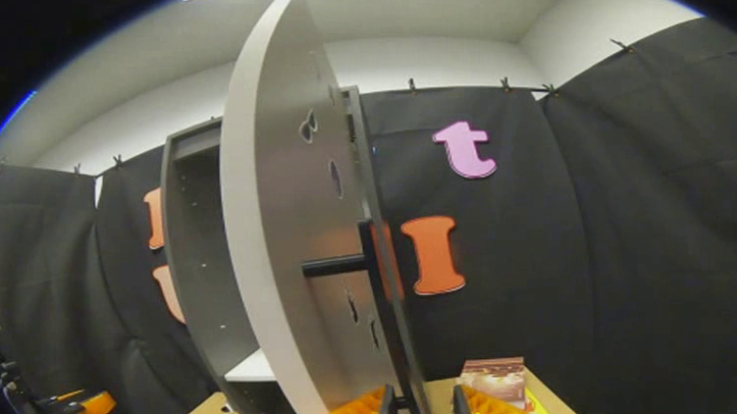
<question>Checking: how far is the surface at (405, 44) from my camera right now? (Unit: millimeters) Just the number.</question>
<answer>1583</answer>
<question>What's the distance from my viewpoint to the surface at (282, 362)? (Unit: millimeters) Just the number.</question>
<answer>101</answer>
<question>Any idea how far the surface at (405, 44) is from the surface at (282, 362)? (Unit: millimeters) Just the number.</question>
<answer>1892</answer>
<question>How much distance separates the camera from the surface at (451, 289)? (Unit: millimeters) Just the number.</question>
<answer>863</answer>
